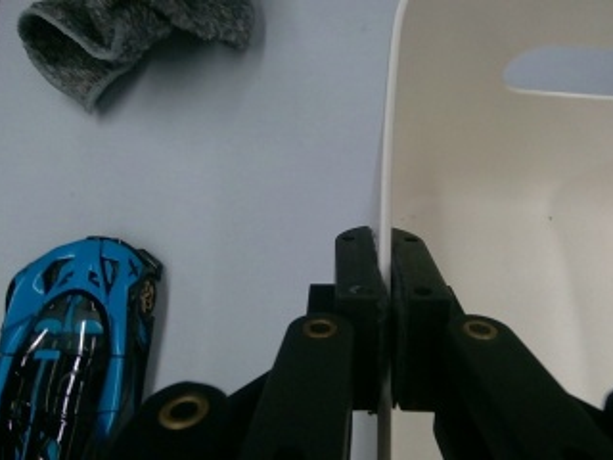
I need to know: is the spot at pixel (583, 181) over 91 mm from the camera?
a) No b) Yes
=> b
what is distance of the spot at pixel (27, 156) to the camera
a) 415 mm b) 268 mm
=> b
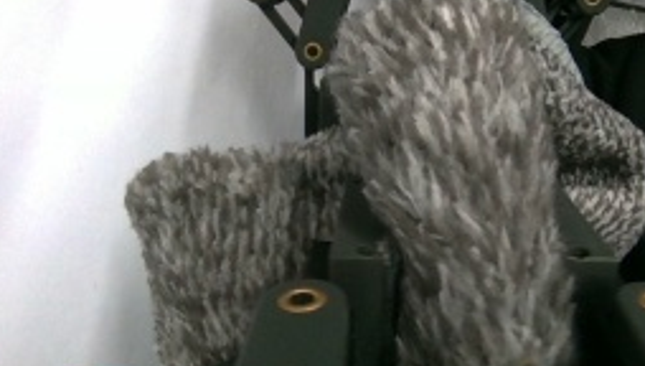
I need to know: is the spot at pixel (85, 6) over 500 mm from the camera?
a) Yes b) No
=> b
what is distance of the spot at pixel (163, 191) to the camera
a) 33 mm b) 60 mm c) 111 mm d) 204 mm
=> c
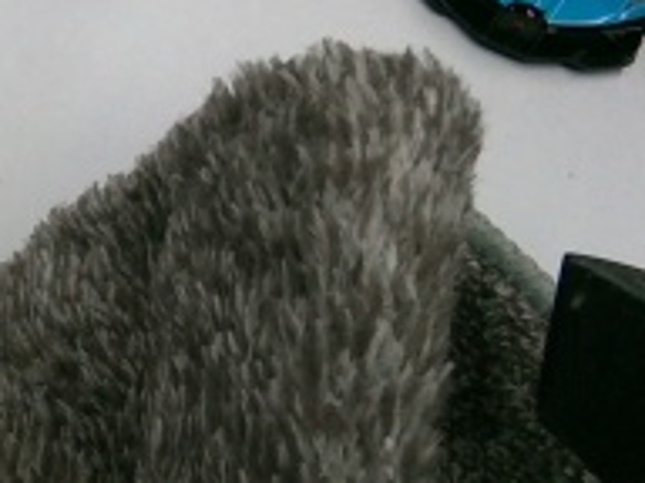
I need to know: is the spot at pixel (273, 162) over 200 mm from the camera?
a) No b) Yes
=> a
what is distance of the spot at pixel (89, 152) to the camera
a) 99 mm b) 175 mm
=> b
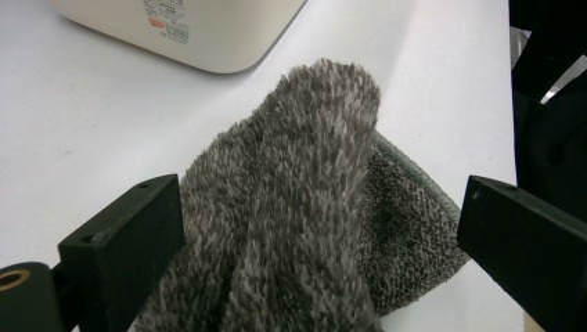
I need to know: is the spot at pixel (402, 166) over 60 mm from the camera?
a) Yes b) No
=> a
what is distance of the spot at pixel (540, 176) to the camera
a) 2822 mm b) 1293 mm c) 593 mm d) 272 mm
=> d
